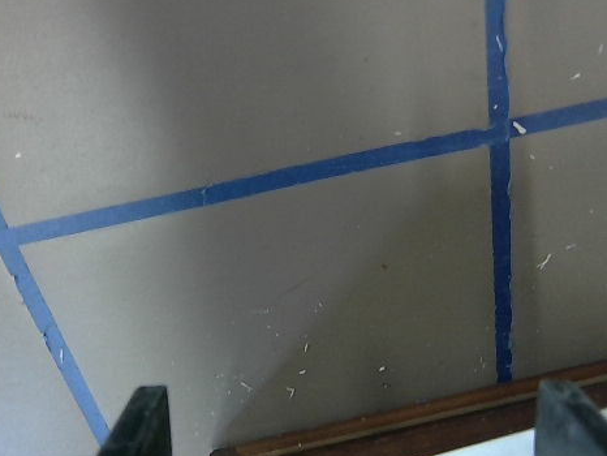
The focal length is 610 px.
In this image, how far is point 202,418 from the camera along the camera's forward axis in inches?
13.92

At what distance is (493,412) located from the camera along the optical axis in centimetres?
34.2

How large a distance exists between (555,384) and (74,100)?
0.219 metres

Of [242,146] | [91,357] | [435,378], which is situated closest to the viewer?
[242,146]

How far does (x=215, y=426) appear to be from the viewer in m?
0.357

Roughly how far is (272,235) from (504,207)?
0.117 m

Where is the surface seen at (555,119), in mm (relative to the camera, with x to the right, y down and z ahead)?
(118, -51, 284)

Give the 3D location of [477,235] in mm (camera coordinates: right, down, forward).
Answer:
(89, 4, 311)

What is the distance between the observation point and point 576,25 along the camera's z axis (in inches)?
10.42

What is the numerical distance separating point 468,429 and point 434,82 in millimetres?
191

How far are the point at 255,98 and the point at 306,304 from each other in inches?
4.46

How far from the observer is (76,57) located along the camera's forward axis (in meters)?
0.254

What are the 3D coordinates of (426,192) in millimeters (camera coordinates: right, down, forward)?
(60, -17, 297)

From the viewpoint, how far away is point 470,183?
11.67 inches

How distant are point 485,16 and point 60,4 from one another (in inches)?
6.86

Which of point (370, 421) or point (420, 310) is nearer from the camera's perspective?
point (420, 310)

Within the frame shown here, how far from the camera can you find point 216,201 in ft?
0.950

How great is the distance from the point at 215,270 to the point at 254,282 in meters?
0.021

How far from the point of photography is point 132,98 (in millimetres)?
263

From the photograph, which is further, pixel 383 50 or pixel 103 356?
pixel 103 356

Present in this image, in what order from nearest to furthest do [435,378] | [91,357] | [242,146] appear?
[242,146] < [91,357] < [435,378]

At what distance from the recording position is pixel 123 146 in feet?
0.896

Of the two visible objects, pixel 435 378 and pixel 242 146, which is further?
pixel 435 378
